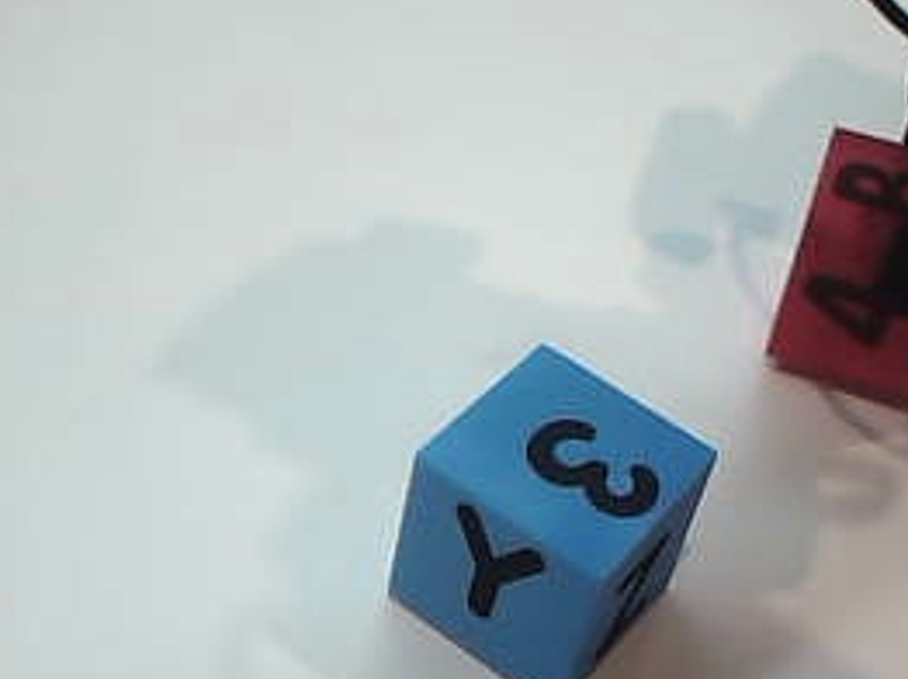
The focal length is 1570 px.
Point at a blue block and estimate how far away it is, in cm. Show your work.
Location: (552, 500)
Endpoints: (456, 638), (629, 399)
Size in pixels = √((629 − 456)² + (638 − 399)²) = 295 px
Real size ≈ 6.8 cm
Depth = focal length × real size ÷ size in pixels = 1570 × 6.8 ÷ 295 = 36.2 cm
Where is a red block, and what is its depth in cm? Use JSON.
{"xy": [840, 337], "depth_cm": 44.3}
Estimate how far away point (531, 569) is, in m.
0.335
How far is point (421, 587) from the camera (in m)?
0.363
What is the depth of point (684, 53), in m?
0.578
